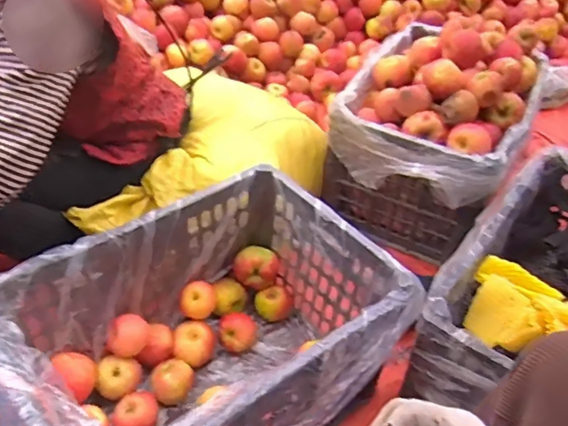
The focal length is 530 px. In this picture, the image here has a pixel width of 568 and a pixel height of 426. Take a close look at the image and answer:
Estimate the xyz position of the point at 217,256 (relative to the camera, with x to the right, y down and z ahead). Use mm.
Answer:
(-117, 77, 925)

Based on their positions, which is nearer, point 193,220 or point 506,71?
point 193,220

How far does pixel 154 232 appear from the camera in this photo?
0.81 m

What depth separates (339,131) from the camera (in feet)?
3.40

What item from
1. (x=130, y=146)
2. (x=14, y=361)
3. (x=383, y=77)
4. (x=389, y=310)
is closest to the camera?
(x=14, y=361)

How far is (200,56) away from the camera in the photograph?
1556mm

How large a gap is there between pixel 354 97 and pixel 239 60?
0.58m

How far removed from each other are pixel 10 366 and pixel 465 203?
2.569 feet

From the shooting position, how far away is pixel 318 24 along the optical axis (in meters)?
1.70

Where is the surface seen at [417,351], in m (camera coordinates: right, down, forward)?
(0.189, 0.196, 0.745)

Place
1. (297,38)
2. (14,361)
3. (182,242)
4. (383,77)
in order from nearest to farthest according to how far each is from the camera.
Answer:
(14,361) < (182,242) < (383,77) < (297,38)

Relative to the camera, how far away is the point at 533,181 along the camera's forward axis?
90.9cm

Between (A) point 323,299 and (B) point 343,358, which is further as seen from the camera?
(A) point 323,299

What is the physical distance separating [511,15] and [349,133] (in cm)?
116.3

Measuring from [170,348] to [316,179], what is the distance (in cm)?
47.8

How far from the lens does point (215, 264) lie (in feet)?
3.07

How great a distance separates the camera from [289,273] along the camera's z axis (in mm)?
979

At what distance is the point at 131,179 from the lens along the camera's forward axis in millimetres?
947

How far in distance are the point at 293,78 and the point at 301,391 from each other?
3.715 feet

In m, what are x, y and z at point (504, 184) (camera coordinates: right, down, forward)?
(0.392, -0.050, 0.934)

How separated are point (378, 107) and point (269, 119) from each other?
0.746 feet

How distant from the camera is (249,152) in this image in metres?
1.08
